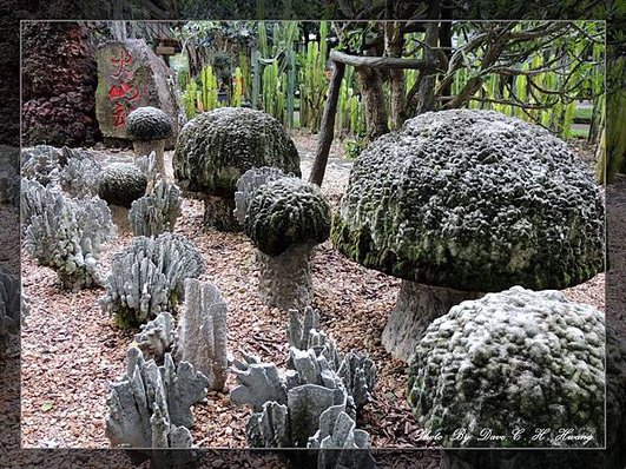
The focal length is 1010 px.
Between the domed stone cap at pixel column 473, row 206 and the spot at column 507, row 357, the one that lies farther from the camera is the domed stone cap at pixel column 473, row 206.
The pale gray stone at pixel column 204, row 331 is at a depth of 4.27 m.
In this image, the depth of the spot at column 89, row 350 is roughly 4.37 m.
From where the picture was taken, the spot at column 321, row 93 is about 4.55 m away.
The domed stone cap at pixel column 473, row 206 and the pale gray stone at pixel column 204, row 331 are 1.25 m apart.
